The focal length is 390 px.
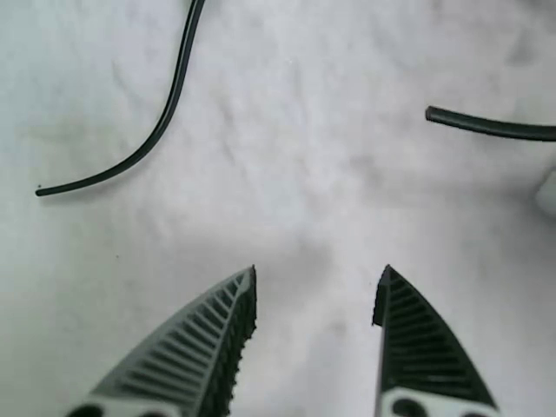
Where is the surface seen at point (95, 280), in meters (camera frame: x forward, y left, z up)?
(0.154, 0.068, -0.030)

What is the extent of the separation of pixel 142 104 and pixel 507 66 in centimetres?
12.4

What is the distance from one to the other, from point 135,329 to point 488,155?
5.50 inches

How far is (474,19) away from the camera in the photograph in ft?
0.41

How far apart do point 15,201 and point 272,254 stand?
0.344ft

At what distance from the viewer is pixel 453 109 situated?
129 mm

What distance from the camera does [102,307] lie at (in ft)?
0.50

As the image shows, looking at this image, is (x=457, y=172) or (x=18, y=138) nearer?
(x=457, y=172)

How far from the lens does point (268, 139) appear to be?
0.14 meters

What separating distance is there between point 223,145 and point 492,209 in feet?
0.30

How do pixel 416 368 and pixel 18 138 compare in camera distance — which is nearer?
pixel 416 368

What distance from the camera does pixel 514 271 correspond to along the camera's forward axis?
0.429 feet

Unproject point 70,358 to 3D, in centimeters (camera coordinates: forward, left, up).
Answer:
(15.8, 7.9, -6.2)

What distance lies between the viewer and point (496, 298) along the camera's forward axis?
0.13 meters

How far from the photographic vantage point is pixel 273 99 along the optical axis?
137mm

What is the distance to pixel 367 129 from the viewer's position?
13.3 centimetres

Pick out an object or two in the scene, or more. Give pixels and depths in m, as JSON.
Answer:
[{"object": "table", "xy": [287, 174], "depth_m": 0.139}]

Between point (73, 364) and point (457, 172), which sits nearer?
point (457, 172)
